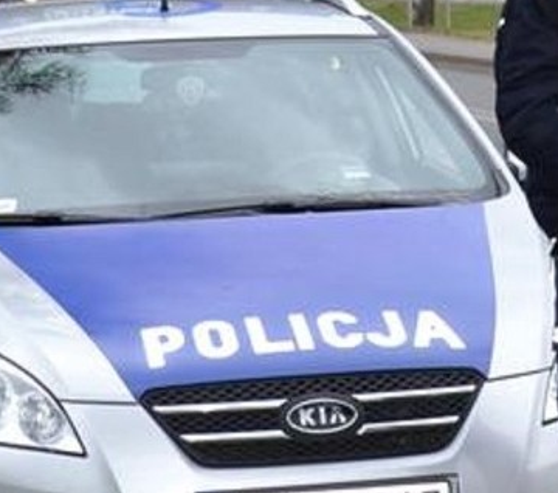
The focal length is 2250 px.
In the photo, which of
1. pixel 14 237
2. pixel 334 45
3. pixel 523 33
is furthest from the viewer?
pixel 334 45

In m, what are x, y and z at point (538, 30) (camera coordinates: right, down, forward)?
(0.50, -0.41, 4.30)

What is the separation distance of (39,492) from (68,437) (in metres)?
0.13

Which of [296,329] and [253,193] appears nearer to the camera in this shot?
[296,329]

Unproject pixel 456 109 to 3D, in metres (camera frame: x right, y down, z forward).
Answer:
(0.51, -0.40, 6.50)

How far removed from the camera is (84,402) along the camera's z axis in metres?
4.87

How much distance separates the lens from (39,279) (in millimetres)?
5289

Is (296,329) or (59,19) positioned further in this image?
(59,19)

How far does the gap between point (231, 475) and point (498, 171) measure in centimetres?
171

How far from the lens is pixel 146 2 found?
7.02m

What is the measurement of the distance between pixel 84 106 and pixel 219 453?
1.75 meters

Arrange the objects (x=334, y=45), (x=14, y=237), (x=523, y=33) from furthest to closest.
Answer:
(x=334, y=45) > (x=14, y=237) > (x=523, y=33)

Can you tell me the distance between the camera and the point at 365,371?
491cm

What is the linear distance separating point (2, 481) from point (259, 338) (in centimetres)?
63

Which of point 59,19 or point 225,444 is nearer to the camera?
point 225,444

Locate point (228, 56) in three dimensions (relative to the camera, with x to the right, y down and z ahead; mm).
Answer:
(-146, -550, 6526)

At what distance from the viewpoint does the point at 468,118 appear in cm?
646

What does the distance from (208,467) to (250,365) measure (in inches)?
9.3

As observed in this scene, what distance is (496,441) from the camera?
4944mm

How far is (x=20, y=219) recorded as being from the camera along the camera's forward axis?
5797mm

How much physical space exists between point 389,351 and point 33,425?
2.60 feet

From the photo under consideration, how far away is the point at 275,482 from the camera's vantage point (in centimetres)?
482

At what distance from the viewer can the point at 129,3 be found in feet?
23.0
